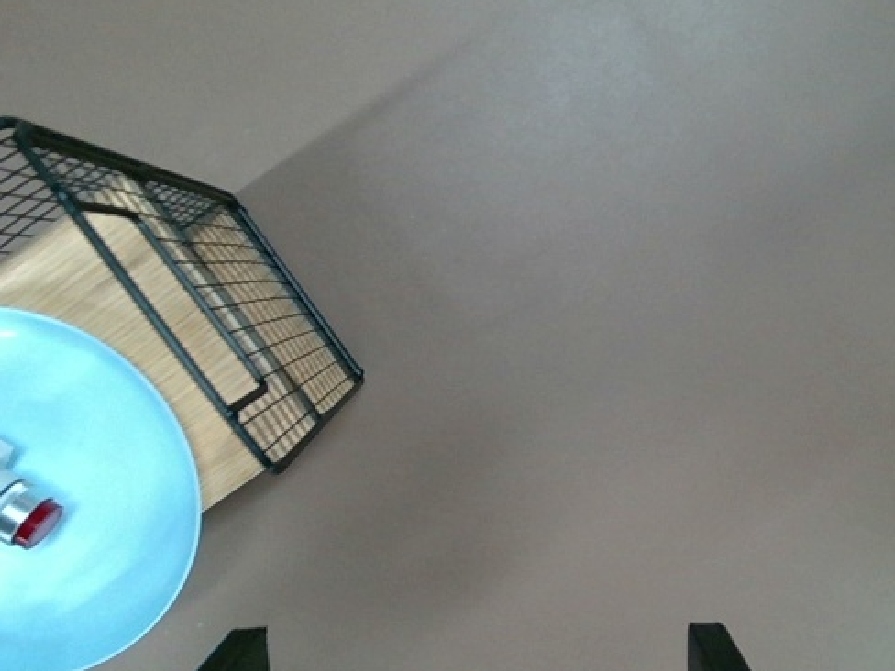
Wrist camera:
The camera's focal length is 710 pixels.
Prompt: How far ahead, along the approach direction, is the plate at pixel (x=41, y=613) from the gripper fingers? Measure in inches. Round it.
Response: 7

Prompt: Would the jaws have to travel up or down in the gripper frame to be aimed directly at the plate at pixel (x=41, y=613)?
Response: down

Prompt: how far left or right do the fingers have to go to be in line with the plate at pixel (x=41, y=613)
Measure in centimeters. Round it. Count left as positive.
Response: 23

